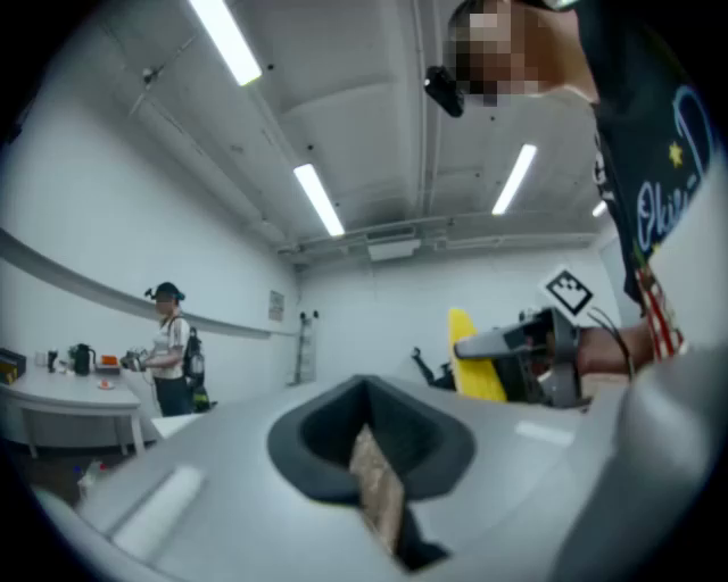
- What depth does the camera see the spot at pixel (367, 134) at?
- 65.2 inches
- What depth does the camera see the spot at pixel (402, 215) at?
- 120.5 inches
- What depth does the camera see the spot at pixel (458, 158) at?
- 77.8 inches
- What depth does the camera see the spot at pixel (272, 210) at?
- 94.4 inches
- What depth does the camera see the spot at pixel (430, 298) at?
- 128.6 inches
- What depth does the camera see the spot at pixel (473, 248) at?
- 134.7 inches
